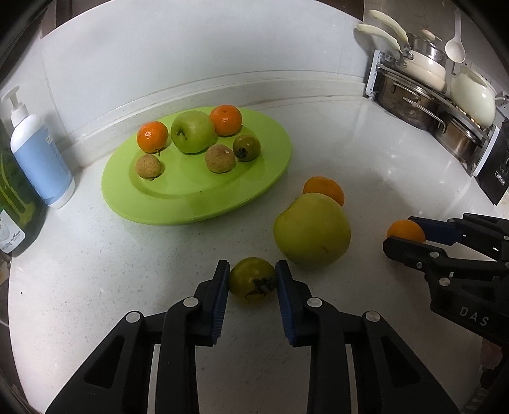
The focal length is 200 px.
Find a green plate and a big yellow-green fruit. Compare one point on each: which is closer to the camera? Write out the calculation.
Green plate: at (178, 203), depth ≈ 15.6 cm
Big yellow-green fruit: at (312, 234), depth ≈ 10.6 cm
Depths: 10.6 < 15.6
Closer: big yellow-green fruit
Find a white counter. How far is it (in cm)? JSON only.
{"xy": [95, 286], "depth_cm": 11.8}
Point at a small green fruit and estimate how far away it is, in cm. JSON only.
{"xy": [251, 279], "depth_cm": 10.3}
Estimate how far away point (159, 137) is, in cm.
20.1
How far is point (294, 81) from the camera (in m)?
0.324
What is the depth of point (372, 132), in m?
0.282
